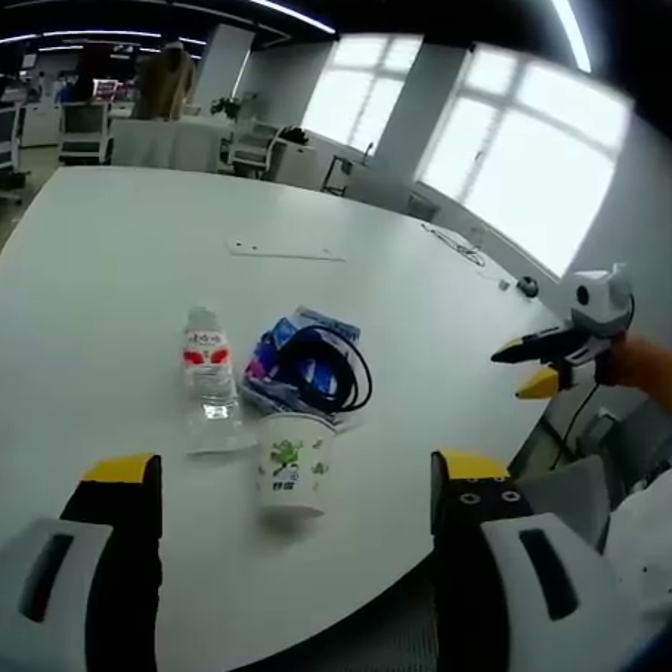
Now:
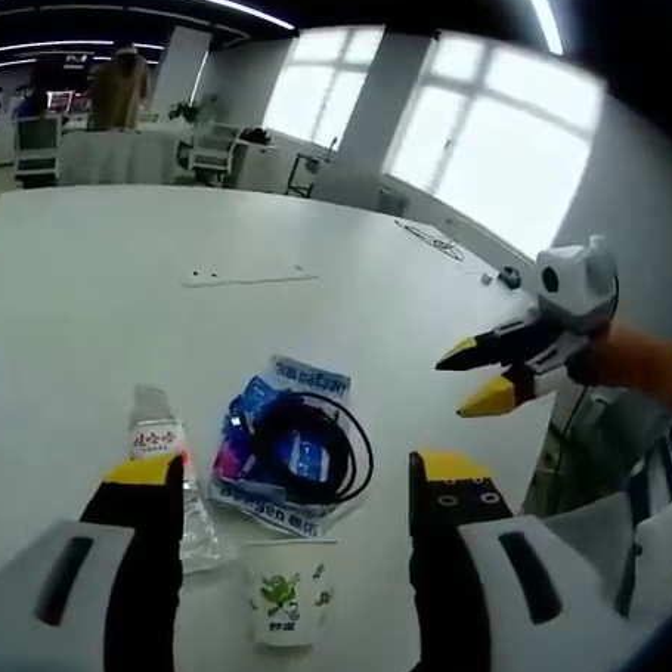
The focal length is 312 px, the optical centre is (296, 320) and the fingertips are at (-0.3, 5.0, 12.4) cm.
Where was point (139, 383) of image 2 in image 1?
[191, 309]
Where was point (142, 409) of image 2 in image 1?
[194, 325]
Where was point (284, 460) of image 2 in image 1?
[302, 374]
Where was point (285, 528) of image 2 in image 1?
[296, 414]
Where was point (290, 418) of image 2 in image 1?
[309, 350]
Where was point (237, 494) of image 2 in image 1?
[261, 393]
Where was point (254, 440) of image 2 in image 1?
[279, 356]
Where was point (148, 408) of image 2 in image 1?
[199, 324]
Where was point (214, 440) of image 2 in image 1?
[247, 355]
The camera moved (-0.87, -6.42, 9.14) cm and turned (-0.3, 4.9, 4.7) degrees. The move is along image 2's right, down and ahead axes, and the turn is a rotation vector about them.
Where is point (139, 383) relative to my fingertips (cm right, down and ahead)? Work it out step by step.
In image 1: (191, 309)
Lens distortion: too large to triangulate
Depth by eye ≈ 30.3 cm
Right of the camera ≈ -17.0 cm
Down from the camera ≈ 6.8 cm
Offset = (right, down, depth) − fingertips = (-17.0, 6.8, 30.3) − (-0.3, 5.0, 12.4) = (-16.7, 1.8, 17.9) cm
Would closing now pinch that exact spot? no
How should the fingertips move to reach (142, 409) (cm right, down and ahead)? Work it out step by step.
In image 1: (194, 325)
Lens distortion: too large to triangulate
Depth by eye ≈ 23.3 cm
Right of the camera ≈ -13.0 cm
Down from the camera ≈ 7.6 cm
Offset = (right, down, depth) − fingertips = (-13.0, 7.6, 23.3) − (-0.3, 5.0, 12.4) = (-12.7, 2.6, 10.9) cm
Would closing now pinch that exact spot? no
